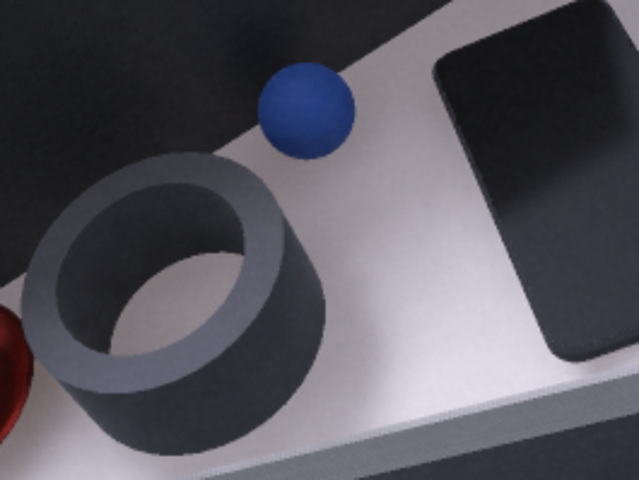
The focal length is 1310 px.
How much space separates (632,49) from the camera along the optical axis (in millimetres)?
521

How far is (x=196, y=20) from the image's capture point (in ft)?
1.71

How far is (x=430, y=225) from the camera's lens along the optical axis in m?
0.51

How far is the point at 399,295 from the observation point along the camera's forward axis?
1.636 feet

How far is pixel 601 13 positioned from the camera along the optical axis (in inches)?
21.12

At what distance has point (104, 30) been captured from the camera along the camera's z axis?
0.50 meters

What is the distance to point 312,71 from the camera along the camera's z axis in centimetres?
52.7
